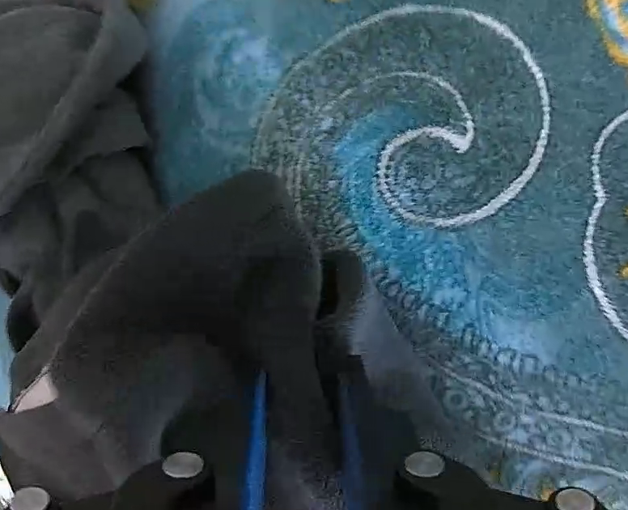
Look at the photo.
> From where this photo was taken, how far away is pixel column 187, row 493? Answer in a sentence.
The camera is separated from pixel column 187, row 493 by 2.7 inches.
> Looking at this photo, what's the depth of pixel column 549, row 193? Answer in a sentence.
Pixel column 549, row 193 appears at a camera distance of 6.0 inches.
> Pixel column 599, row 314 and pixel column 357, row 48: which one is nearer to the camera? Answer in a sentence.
Depth-wise, of pixel column 599, row 314 and pixel column 357, row 48, the nearer is pixel column 599, row 314.
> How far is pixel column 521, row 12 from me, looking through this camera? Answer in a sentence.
Pixel column 521, row 12 is at a depth of 5.7 inches.
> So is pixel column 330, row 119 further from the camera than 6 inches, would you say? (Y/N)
Y
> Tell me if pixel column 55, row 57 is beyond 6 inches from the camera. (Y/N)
Y
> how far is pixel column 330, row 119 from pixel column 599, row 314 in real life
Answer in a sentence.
The 3D distance between pixel column 599, row 314 and pixel column 330, row 119 comes to 4.9 inches.
